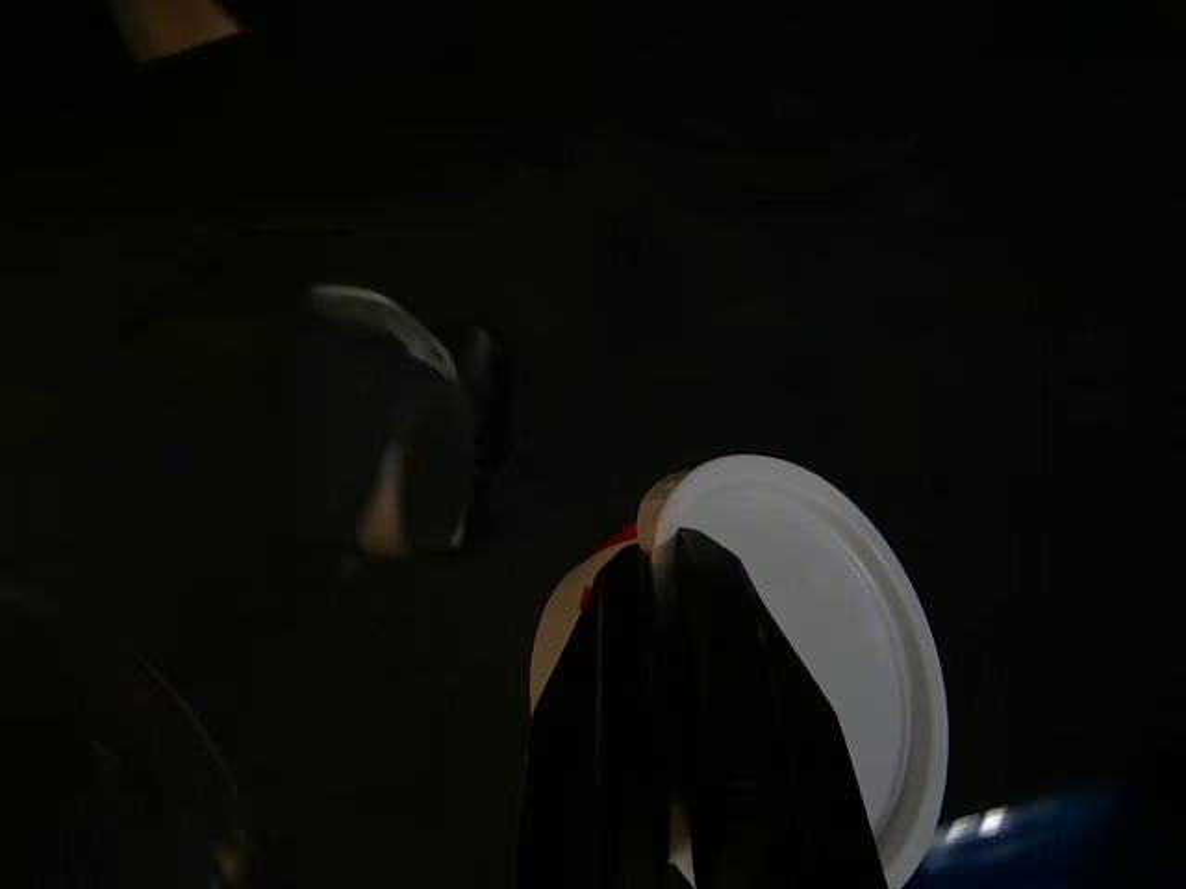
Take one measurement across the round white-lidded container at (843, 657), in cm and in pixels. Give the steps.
Actual size: about 6.9 cm
Opposite edges: (698, 469), (944, 787)
Size in pixels = sqrt((944 - 698)^2 + (787 - 469)^2) = 402 px
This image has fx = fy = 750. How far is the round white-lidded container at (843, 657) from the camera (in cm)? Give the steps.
Distance from the camera = focal length * actual size / size in pixels = 750 * 6.9 / 402 = 12.9 cm
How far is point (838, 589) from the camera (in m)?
0.134
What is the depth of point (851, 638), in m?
0.132
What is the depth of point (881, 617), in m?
0.135
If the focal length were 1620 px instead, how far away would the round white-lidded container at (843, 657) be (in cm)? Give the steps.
Distance from the camera = focal length * actual size / size in pixels = 1620 * 6.9 / 402 = 27.8 cm
